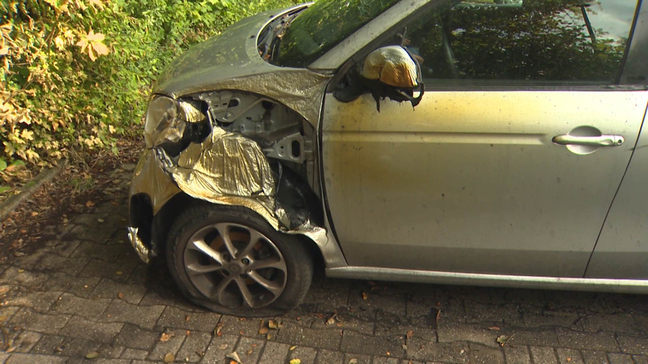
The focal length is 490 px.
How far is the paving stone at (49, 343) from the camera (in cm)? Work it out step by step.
Endpoints: (35, 345), (65, 348)
True size ~ 16.3 cm
Size in the image = sqrt((65 - 35)**2 + (348 - 345)**2) = 30 px
Distance = focal length * true size / size in the image = 490 * 16.3 / 30 = 266.2 cm
